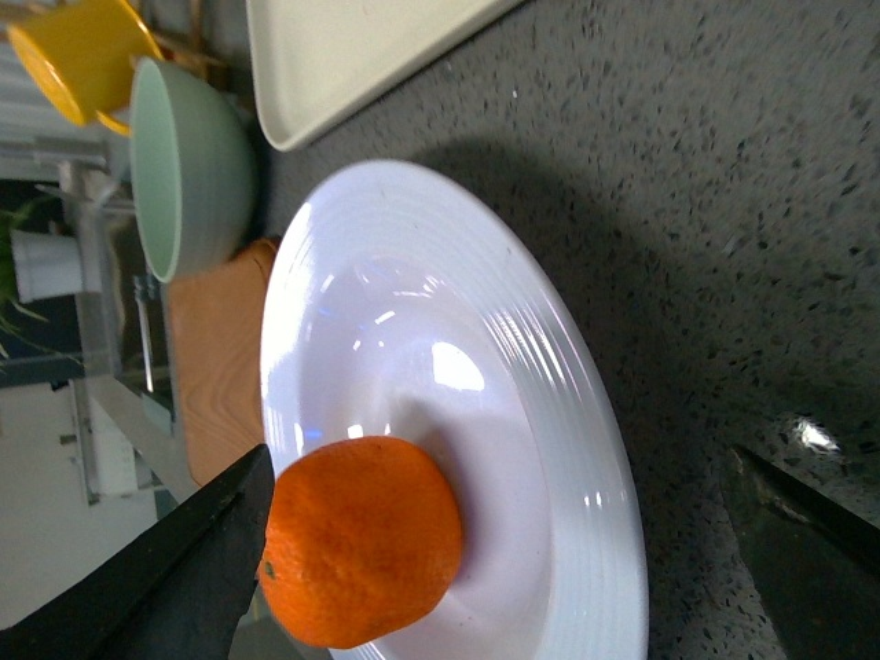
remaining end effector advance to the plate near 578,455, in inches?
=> 0.6 inches
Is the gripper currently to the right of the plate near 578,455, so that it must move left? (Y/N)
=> N
